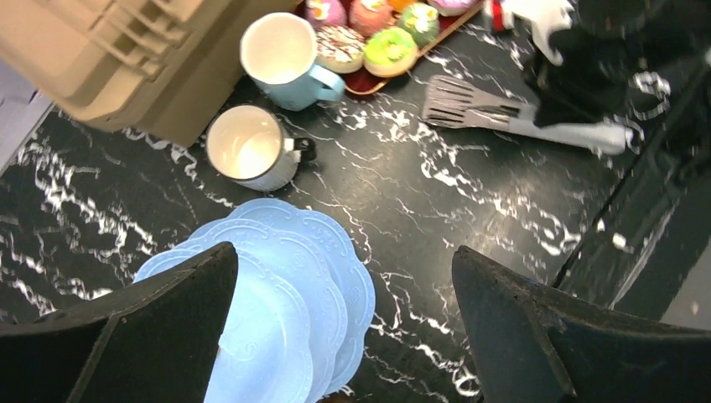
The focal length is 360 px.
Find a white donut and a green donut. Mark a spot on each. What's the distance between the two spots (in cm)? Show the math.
White donut: at (341, 42), depth: about 45.9 cm
Green donut: at (391, 44), depth: about 45.2 cm
Difference across the image: about 6.2 cm
Depth difference = 45.9 - 45.2 = 0.7 cm
Total distance = sqrt(difference across the image^2 + depth difference^2) = sqrt(6.2^2 + 0.7^2) = 6.2 cm
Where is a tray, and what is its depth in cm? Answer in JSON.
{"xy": [364, 84], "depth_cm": 48.5}
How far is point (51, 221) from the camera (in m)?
0.504
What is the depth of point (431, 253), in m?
0.463
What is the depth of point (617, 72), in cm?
28.9
